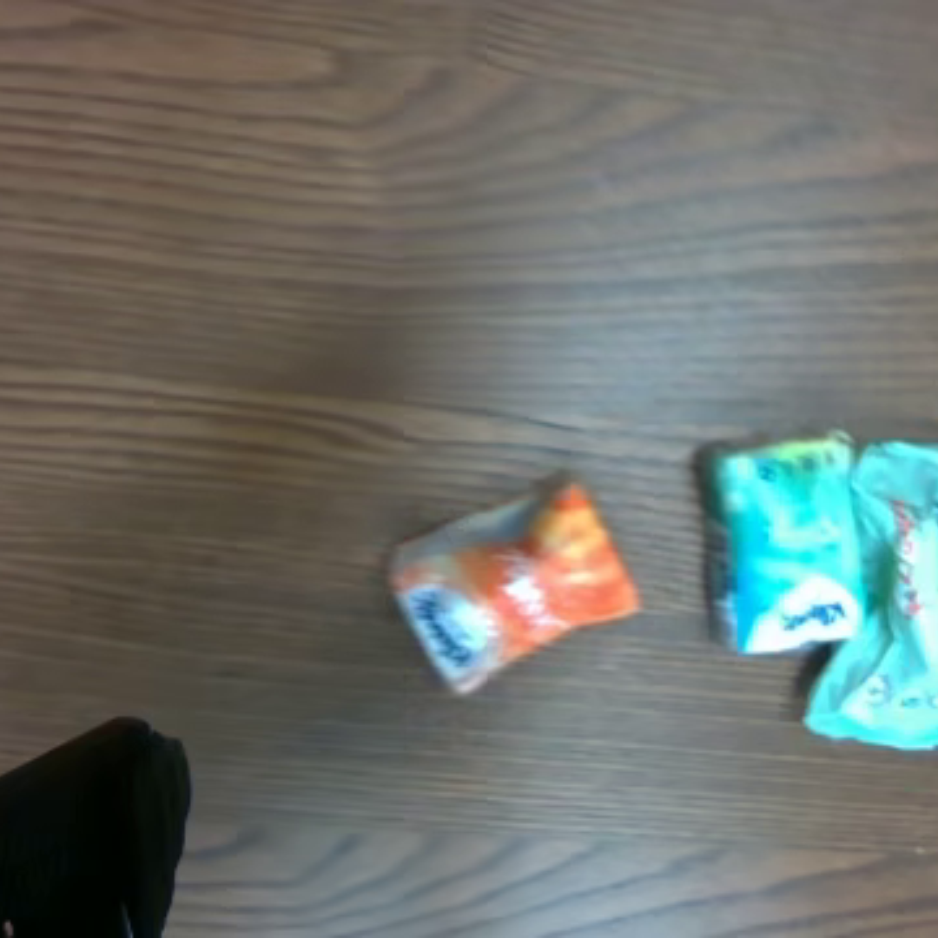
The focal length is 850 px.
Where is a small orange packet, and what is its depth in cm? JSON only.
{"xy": [509, 577], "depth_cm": 28.3}
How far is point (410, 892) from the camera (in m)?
0.322
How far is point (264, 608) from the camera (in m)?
0.309
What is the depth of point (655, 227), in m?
0.314
